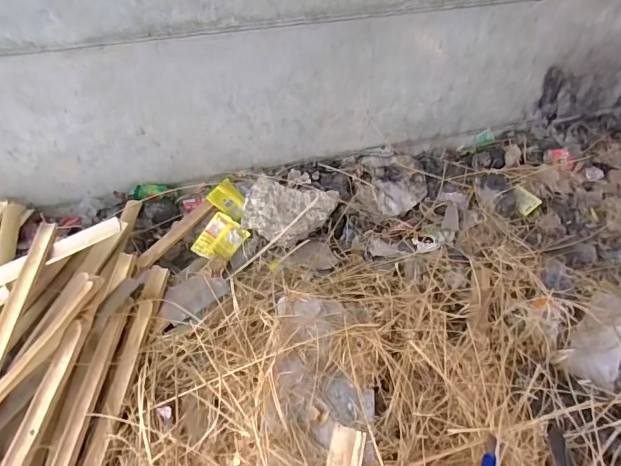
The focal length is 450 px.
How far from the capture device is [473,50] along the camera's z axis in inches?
46.27

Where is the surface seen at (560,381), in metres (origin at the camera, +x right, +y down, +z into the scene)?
(0.465, 0.277, 0.844)

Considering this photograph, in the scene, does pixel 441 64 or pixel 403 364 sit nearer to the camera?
pixel 403 364

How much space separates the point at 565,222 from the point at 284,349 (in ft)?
2.914

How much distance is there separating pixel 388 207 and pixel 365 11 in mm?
469

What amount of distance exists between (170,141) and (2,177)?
1.252 feet

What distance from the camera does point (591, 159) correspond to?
4.490ft

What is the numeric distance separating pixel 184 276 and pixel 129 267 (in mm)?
120

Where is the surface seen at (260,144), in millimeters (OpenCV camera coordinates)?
(-131, -231, 1183)

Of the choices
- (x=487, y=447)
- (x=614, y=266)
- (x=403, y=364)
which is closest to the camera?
(x=487, y=447)

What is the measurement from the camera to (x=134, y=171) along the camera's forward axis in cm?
113.1

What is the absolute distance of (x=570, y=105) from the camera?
1.403 metres

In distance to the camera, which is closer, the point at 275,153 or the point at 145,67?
the point at 145,67

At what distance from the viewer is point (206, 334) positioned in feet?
3.044

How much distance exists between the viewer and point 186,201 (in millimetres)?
1202

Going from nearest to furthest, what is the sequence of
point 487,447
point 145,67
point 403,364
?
1. point 487,447
2. point 403,364
3. point 145,67

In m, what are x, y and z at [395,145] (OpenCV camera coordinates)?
(0.251, -0.256, 1.336)

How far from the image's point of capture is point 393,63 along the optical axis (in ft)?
3.738

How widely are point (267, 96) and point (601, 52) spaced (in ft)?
3.161

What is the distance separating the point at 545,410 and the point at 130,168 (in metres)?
1.031

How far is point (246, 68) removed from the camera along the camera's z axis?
3.393 ft

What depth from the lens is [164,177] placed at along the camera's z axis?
1.167 metres

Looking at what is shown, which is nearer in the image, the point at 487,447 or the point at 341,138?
the point at 487,447
